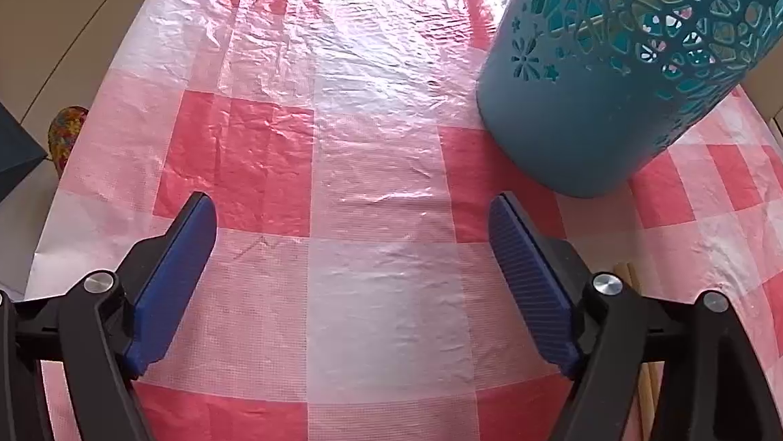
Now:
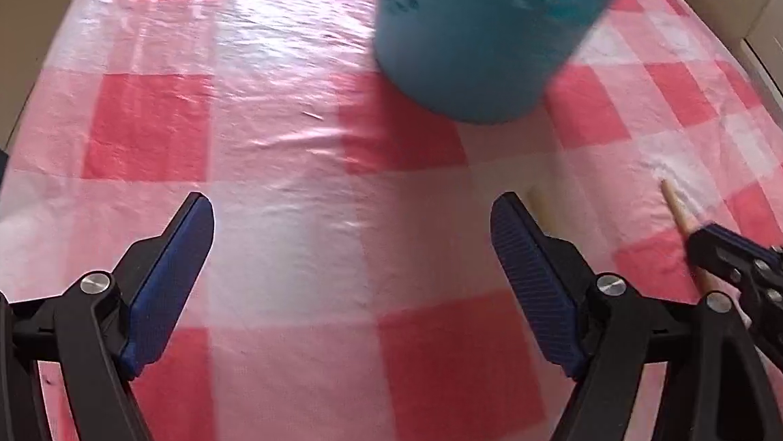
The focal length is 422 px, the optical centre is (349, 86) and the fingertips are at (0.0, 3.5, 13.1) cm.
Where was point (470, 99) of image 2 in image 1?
[576, 173]
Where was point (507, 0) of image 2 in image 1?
[649, 89]
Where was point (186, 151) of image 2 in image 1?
[283, 197]
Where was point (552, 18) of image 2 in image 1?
[682, 111]
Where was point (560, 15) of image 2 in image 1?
[689, 109]
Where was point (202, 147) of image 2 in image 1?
[302, 195]
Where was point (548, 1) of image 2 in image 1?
[684, 96]
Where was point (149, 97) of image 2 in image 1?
[238, 126]
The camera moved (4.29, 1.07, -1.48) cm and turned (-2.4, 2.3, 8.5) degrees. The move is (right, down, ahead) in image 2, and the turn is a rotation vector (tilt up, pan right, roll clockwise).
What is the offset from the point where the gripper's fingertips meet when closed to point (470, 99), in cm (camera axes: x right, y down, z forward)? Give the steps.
In image 1: (576, 173)
Lens distortion: too large to triangulate
Estimated depth: about 18.1 cm
Right of the camera = (x - centre x) * depth / focal length = (470 - 349) * 18.1 / 422 = 5.2 cm
Down from the camera = (y - centre y) * depth / focal length = (99 - 86) * 18.1 / 422 = 0.6 cm
Offset = (right, down, depth) - fingertips = (5.2, 0.6, 18.1) - (0.0, 3.5, 13.1) = (5.2, -2.9, 5.0) cm
Between the fingers? no
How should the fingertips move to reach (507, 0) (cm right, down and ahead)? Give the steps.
In image 1: (649, 89)
Lens distortion: too large to triangulate
Estimated depth: about 13.6 cm
Right of the camera: about 5.5 cm
Down from the camera: about -3.0 cm
Offset = (right, down, depth) - fingertips = (5.5, -3.0, 13.6) - (0.0, 3.5, 13.1) = (5.5, -6.5, 0.5) cm
Between the fingers? no
